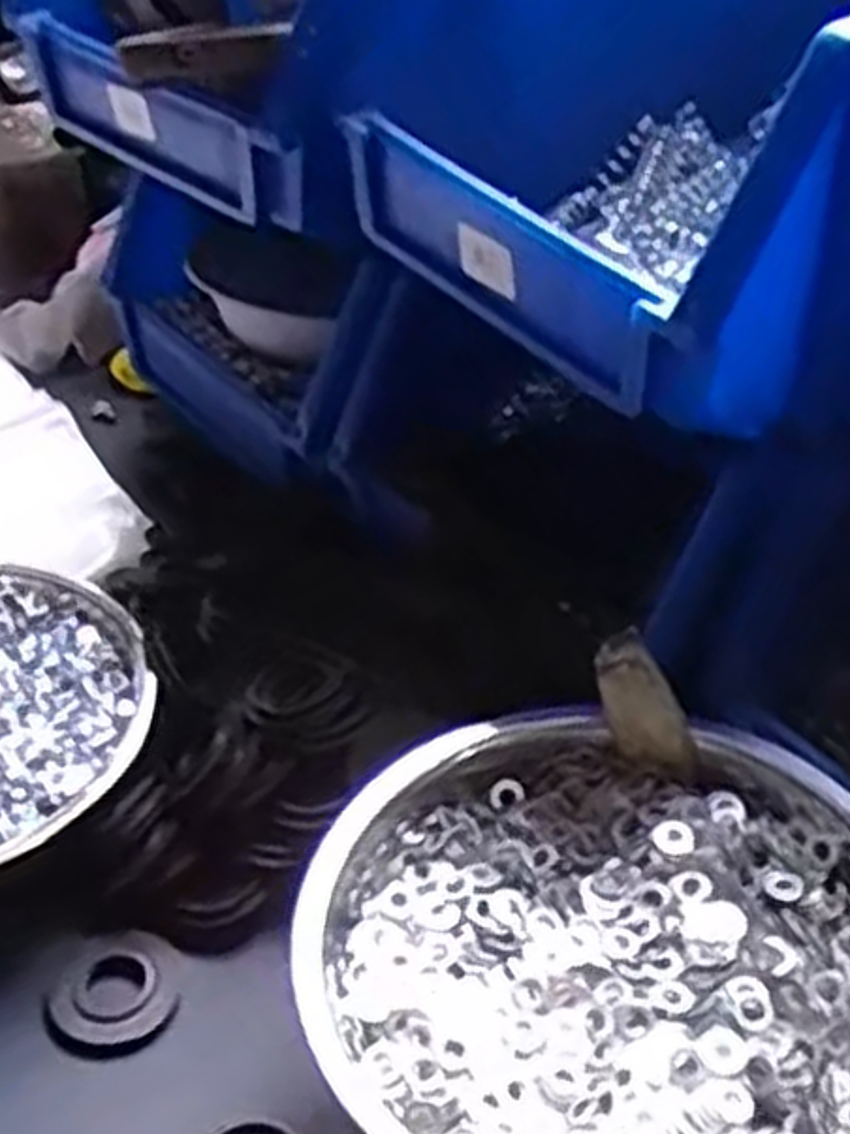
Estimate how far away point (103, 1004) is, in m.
0.476
